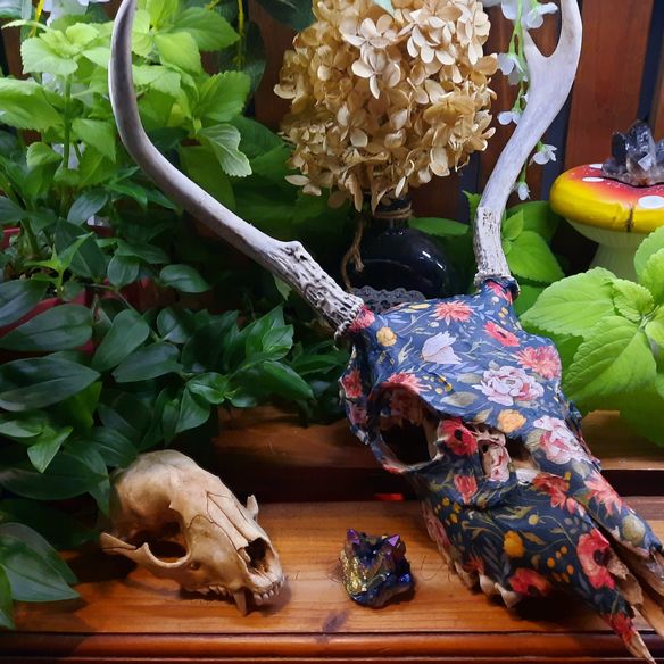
Of the dark amethyst crystal located at (644, 158) and the small animal skull located at (191, 525), the camera is closer to the small animal skull.
Of point (163, 488) and the ceramic mushroom box, the camera is closer to point (163, 488).
From where the picture was taken, point (107, 175) is about 27.5 inches away.
Point (412, 92) has a depth from the camera of 27.7 inches.
Along the camera's viewing axis, point (282, 182) is 31.0 inches out.
